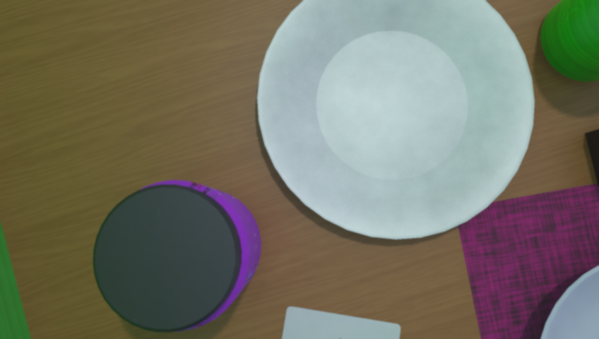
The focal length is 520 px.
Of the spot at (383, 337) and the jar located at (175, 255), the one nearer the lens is the jar located at (175, 255).
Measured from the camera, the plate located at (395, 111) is 0.401 metres away.
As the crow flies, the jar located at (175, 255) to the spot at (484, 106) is 0.255 metres.
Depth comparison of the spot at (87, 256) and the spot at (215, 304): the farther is the spot at (87, 256).
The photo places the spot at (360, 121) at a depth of 0.400 metres.
